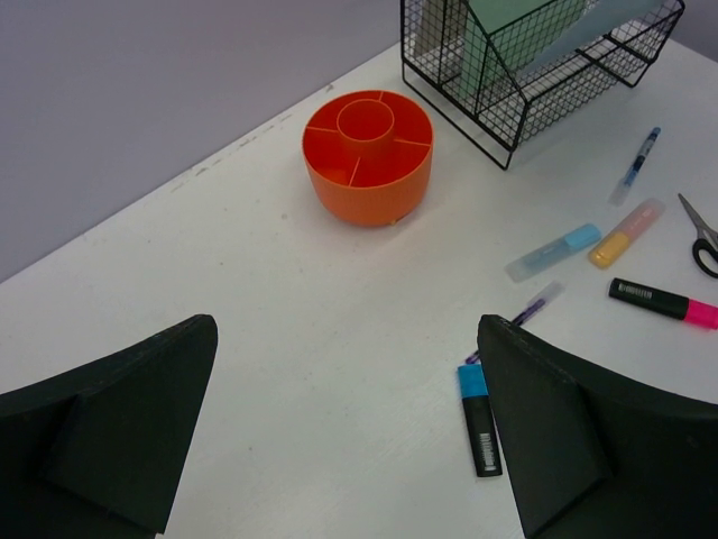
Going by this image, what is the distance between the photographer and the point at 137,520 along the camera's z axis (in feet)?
0.325

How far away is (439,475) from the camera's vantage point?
1.358 feet

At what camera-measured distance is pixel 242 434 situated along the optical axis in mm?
447

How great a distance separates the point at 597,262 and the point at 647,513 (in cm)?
48.3

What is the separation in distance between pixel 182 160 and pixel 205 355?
530mm

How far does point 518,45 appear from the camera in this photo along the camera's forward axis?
0.548 metres

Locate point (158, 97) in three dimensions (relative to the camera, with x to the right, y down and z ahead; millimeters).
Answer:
(-243, -213, 520)

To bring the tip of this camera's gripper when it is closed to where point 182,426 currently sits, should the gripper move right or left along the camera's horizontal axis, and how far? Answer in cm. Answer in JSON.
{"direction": "left", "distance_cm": 4.5}

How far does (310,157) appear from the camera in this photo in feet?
1.645

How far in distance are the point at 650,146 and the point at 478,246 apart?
0.889 feet

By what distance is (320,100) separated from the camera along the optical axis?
65.4cm

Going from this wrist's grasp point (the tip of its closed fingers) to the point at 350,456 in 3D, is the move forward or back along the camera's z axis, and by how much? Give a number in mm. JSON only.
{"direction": "forward", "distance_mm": 279}

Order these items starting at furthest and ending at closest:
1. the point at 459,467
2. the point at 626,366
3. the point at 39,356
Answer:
the point at 39,356 → the point at 626,366 → the point at 459,467

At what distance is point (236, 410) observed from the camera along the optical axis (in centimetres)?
45.9

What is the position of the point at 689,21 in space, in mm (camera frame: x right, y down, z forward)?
(492, -380, 653)

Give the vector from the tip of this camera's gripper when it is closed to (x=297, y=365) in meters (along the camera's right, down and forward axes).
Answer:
(-0.064, 0.081, 0.325)

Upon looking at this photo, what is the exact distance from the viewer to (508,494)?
1.318ft

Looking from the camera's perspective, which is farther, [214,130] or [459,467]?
[214,130]

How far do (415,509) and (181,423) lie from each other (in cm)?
34.6

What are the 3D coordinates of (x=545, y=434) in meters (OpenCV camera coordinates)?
(0.040, 0.035, 0.095)

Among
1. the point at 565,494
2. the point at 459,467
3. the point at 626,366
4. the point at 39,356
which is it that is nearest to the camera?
the point at 565,494

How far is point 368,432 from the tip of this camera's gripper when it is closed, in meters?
0.321

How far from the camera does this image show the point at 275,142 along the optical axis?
623 millimetres

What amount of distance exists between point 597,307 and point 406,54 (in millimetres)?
458

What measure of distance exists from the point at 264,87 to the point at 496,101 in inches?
12.78

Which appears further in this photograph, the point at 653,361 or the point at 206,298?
the point at 206,298

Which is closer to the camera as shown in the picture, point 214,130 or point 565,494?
point 565,494
